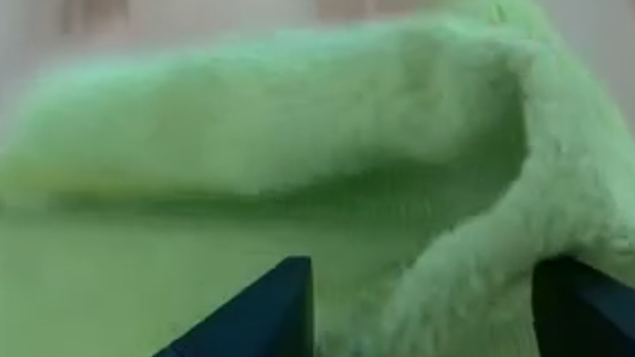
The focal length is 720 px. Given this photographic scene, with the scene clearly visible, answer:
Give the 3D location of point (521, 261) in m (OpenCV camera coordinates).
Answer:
(0.029, 0.012, 0.101)

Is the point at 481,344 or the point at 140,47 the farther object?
the point at 140,47

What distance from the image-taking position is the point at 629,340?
0.243 ft

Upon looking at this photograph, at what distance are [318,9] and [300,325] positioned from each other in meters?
0.11

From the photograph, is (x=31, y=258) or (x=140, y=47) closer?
(x=31, y=258)

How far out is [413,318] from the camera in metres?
0.10

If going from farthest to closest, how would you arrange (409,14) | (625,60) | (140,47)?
(140,47)
(409,14)
(625,60)

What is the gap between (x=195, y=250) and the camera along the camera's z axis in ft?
0.49

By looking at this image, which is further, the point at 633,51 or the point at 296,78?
the point at 633,51

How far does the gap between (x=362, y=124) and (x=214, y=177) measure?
0.04 m

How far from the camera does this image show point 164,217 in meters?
0.15

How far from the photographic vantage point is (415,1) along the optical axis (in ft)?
0.58

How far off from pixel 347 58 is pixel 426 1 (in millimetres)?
69

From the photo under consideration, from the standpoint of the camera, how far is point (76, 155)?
0.487 feet

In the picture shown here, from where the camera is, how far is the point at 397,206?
0.448ft

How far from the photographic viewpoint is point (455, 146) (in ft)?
0.37

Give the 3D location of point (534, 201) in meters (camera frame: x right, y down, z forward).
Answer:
(0.031, 0.003, 0.100)

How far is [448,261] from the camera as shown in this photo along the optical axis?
0.10 metres

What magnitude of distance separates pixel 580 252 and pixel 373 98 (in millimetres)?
39

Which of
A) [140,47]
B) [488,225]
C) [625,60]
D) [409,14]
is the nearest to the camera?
[488,225]

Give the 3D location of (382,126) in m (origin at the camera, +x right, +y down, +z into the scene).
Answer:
(0.011, -0.008, 0.115)

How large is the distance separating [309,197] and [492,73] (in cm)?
4.8

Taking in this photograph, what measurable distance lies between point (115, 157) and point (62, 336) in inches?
1.56
